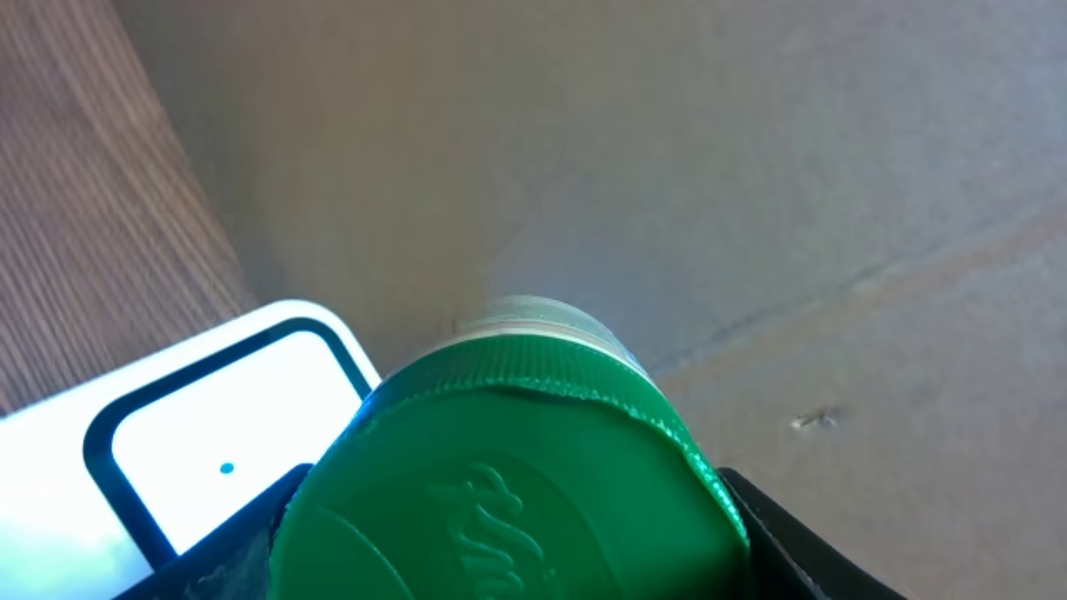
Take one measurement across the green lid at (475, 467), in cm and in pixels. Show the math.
Real span ≈ 5.2 cm
Opposite edges: (315, 467), (709, 467)
Span in pixels = 709 − 315 = 394 px
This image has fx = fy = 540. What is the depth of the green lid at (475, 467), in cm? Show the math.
Depth = focal length × real span / span in pixels = 540 × 5.2 / 394 = 7.1 cm
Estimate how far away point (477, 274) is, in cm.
26.6
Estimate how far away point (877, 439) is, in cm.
20.6
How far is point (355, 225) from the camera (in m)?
0.293
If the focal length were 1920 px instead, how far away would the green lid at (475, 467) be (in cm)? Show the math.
Depth = focal length × real span / span in pixels = 1920 × 5.2 / 394 = 25.3 cm
